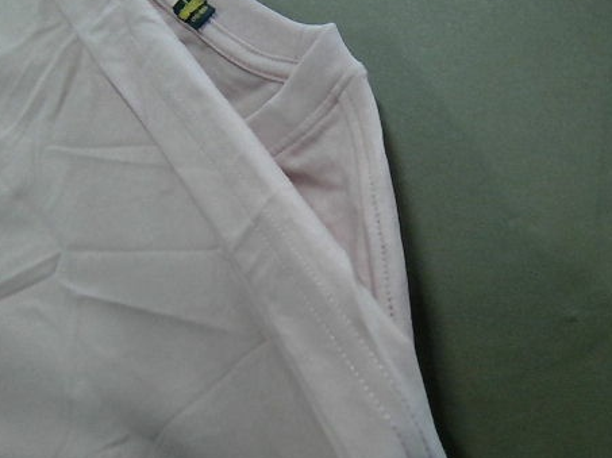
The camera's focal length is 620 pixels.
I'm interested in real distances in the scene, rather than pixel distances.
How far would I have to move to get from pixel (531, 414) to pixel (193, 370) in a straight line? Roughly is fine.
12 centimeters
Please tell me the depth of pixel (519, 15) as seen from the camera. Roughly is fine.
21 centimeters
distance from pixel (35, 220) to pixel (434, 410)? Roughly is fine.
18 centimeters
